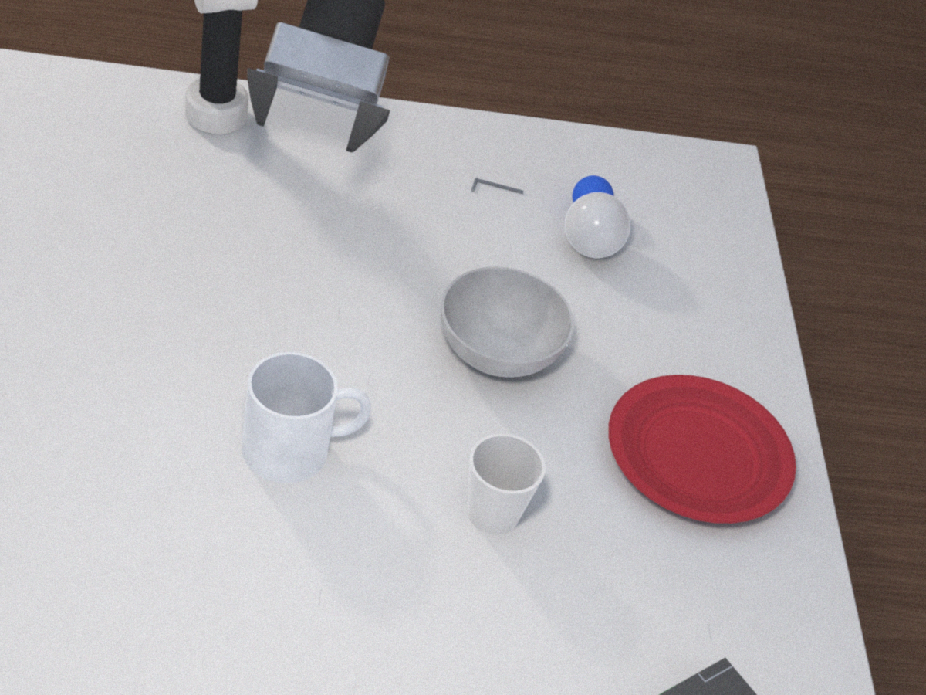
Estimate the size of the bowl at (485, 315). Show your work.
True size ≈ 13.6 cm
Edges: (441, 301), (568, 343)
Size in the image = √((568 - 441)² + (343 - 301)²) = 134 px
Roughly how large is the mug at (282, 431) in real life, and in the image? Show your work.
True size ≈ 11.8 cm
Edges: (253, 472), (328, 368)
Size in the image = √((328 - 253)² + (472 - 368)²) = 128 px
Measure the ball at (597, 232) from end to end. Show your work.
True size ≈ 7.0 cm
Edges: (597, 192), (597, 257)
Size in the image = 257 - 192 = 65 px
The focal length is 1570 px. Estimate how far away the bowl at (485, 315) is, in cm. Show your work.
Depth = focal length × true size / size in the image = 1570 × 13.6 / 134 = 159.3 cm
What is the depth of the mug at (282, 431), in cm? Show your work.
Depth = focal length × true size / size in the image = 1570 × 11.8 / 128 = 144.7 cm
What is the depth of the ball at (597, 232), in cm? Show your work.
Depth = focal length × true size / size in the image = 1570 × 7.0 / 65 = 169.1 cm
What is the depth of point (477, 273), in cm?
162.5
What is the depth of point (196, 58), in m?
2.953
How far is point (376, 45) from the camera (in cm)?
307.4
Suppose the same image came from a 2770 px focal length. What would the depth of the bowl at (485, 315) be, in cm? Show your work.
Depth = focal length × true size / size in the image = 2770 × 13.6 / 134 = 281.1 cm
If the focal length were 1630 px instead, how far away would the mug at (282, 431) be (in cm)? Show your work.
Depth = focal length × true size / size in the image = 1630 × 11.8 / 128 = 150.3 cm
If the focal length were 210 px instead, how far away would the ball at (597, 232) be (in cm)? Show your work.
Depth = focal length × true size / size in the image = 210 × 7.0 / 65 = 22.6 cm
